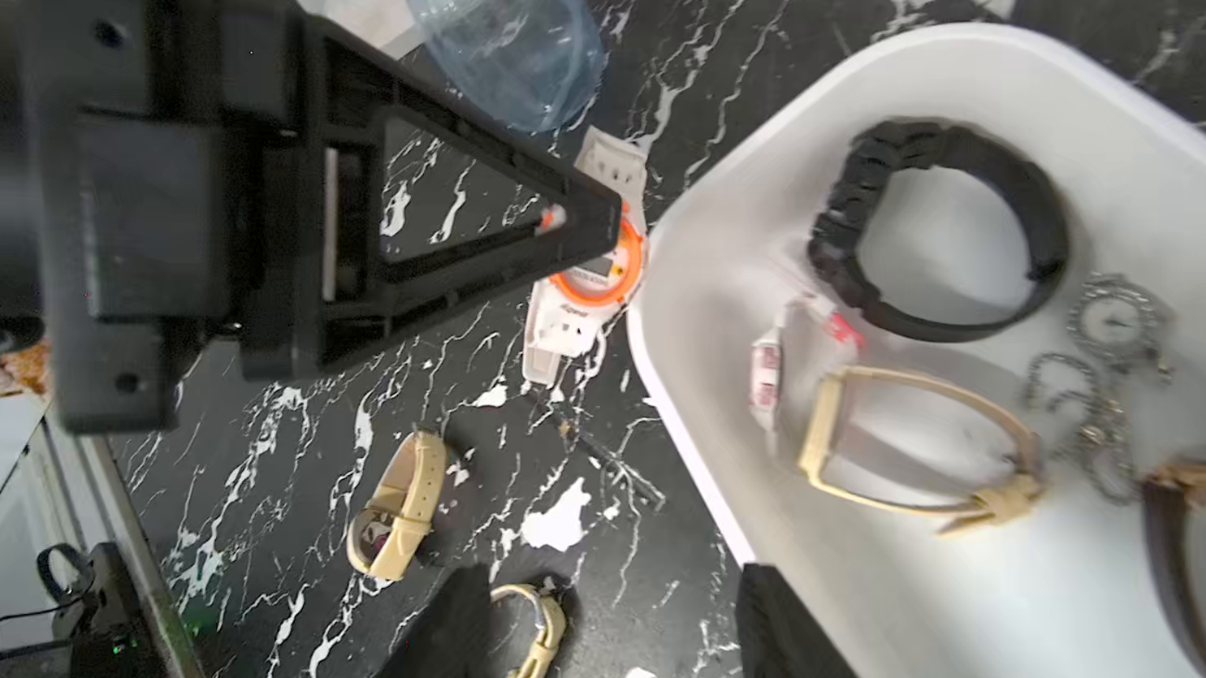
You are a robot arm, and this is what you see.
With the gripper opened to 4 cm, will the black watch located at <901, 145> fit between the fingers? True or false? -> False.
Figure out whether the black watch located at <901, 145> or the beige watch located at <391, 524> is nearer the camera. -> black watch
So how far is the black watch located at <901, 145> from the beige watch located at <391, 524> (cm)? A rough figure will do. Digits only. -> 29
